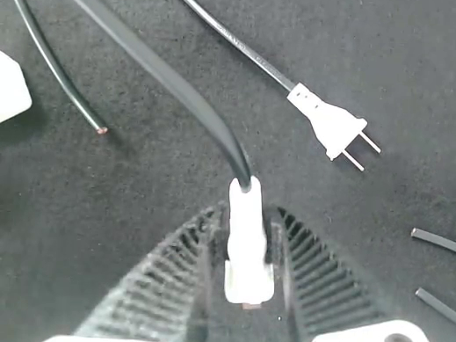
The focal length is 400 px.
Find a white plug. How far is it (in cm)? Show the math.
Position in the image: (247, 258)
Opposite edges: (249, 191), (249, 303)
Apparent size = 303 − 191 = 112 px
Physical size ≈ 3.3 cm
Distance = focal length × physical size ÷ apparent size = 400 × 3.3 ÷ 112 = 11.8 cm
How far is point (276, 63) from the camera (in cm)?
20.6
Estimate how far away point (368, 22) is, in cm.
20.7
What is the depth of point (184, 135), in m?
0.20
